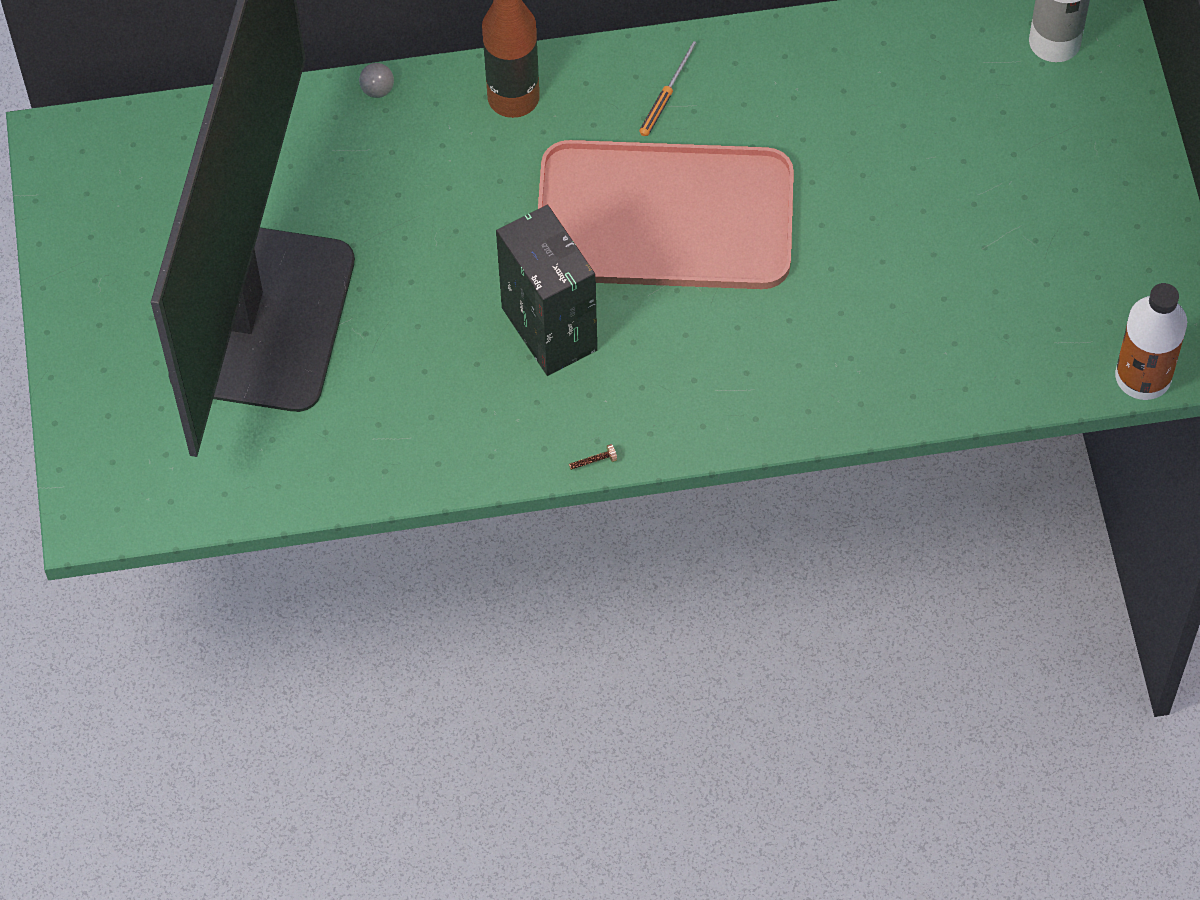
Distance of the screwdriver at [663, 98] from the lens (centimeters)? 383 centimeters
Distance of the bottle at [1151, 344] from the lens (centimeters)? 355 centimeters
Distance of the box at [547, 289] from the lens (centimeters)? 353 centimeters
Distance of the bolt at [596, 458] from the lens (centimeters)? 361 centimeters
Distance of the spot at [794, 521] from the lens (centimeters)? 453 centimeters
